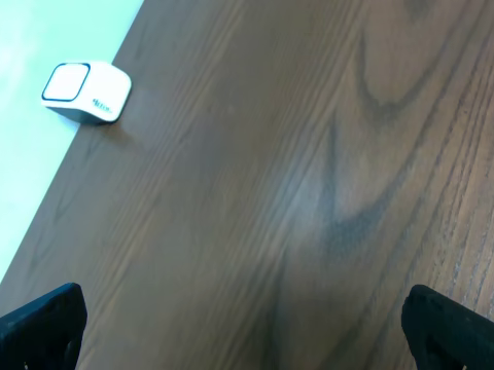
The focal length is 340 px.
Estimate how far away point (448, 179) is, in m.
0.203
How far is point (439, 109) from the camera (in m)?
0.222
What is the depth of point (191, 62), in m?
0.454
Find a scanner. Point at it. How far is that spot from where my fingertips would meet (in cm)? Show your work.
Where the fingertips would meet: at (237, 303), depth ≈ 9.5 cm
Scanner: at (86, 91), depth ≈ 49.5 cm
Forward = object depth - fingertip depth = 49.5 - 9.5 = 40.0 cm
Right of the fingertips ≈ -22.9 cm
Down from the fingertips ≈ -17.3 cm
Straight-line distance = √(forward² + right² + down²) = √(40.0² + (-22.9)² + (-17.3)²) = 49.2 cm
